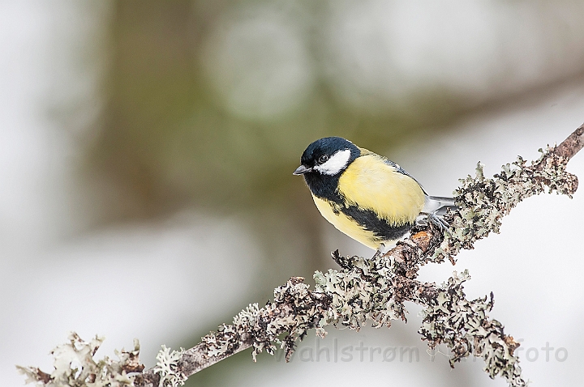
What's the depth to the spot at pixel x=75, y=199? No need to be exact.
53 centimeters
Let me know whether the great tit at x=367, y=193 is farther from the camera than 99 centimeters. (yes/no)
no
what depth is the spot at pixel x=74, y=211 at
No need to be exact.
54 centimeters
